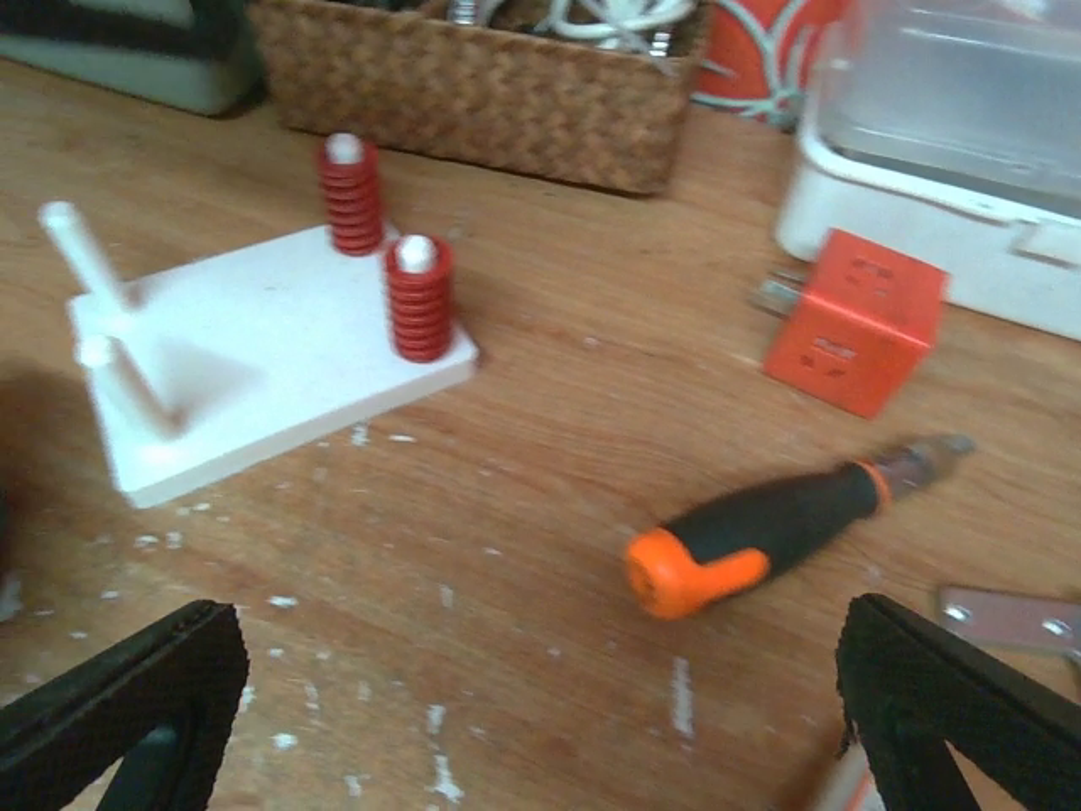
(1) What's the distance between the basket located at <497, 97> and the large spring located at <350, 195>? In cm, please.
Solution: About 11.5 cm.
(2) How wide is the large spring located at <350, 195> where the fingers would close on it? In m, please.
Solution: Around 0.026 m, I'd say.
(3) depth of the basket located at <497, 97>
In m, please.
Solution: Maybe 0.371 m.
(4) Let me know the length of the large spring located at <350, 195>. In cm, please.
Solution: That's around 5.9 cm.
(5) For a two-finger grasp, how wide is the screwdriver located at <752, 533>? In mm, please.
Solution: About 30 mm, judging by the image.
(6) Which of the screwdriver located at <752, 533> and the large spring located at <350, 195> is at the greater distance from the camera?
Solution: The large spring.
